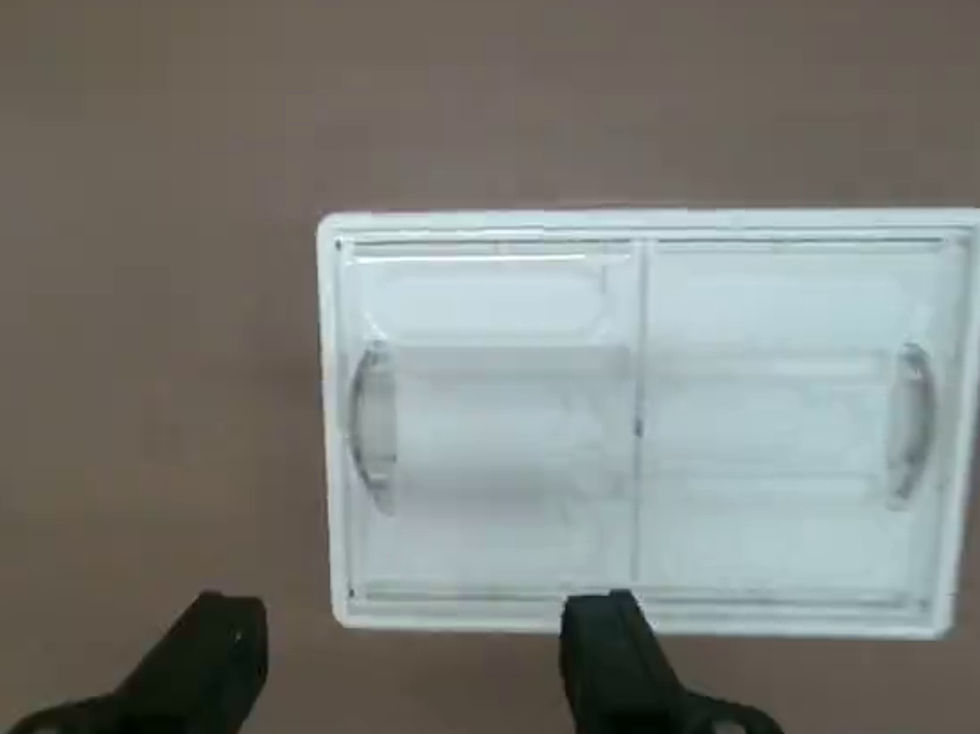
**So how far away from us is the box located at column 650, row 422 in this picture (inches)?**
18.0 in

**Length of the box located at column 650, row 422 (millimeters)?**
424 mm

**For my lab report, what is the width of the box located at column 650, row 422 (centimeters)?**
28.1 cm

